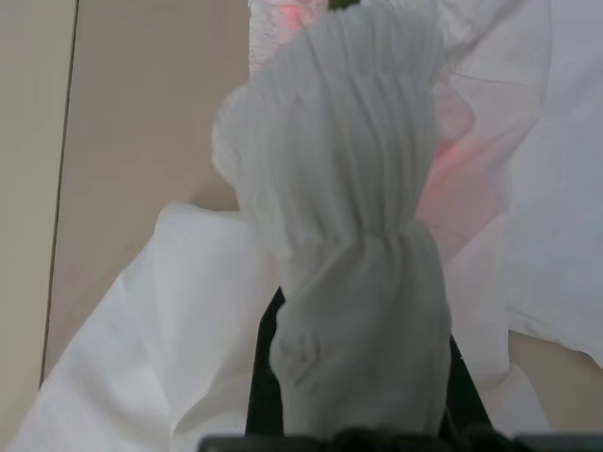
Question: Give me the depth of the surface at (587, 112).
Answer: 15.0 cm, roughly.

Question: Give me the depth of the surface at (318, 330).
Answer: 8.1 cm, roughly.

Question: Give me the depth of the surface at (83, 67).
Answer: 20.6 cm, roughly.

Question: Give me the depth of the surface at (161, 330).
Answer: 17.6 cm, roughly.

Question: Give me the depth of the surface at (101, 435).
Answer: 17.7 cm, roughly.

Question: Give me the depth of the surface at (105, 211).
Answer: 18.8 cm, roughly.

